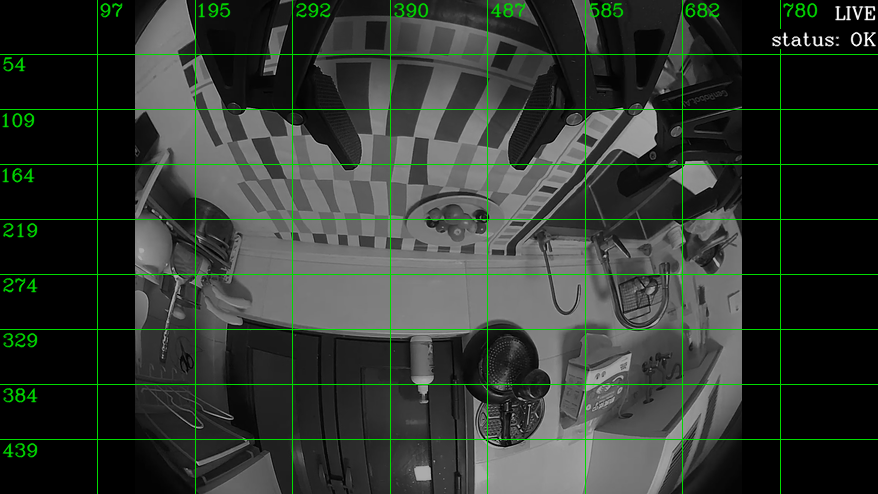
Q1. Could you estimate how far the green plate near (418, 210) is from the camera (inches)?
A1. I'd say 18in.

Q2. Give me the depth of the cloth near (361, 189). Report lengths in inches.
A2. Somewhere near 17in.

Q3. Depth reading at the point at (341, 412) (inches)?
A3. Maybe 19in.

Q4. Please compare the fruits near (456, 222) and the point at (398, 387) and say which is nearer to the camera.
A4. The fruits near (456, 222) is the nearer one.

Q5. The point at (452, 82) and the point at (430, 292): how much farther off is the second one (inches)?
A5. Just about 15in.

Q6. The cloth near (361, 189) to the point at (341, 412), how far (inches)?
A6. Close to 23in.

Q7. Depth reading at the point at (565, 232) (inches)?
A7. It's about 26in away.

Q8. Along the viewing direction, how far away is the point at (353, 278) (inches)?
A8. The camera is 24in from the point at (353, 278).

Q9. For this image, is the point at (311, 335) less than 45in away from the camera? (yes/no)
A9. yes

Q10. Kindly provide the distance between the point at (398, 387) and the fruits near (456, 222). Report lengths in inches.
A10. Roughly 19in.

